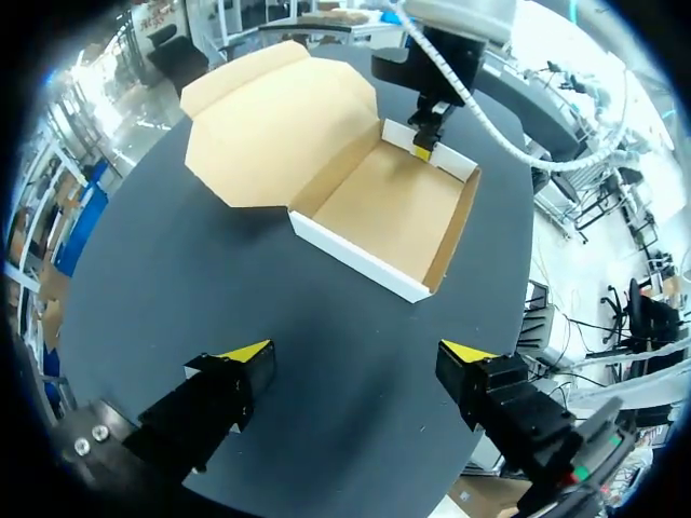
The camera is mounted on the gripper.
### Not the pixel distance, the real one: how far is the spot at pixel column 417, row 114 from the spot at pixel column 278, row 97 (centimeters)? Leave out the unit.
14.1

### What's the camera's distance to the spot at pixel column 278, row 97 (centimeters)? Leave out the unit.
17.3

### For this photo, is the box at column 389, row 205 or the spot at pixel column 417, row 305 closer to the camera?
spot at pixel column 417, row 305

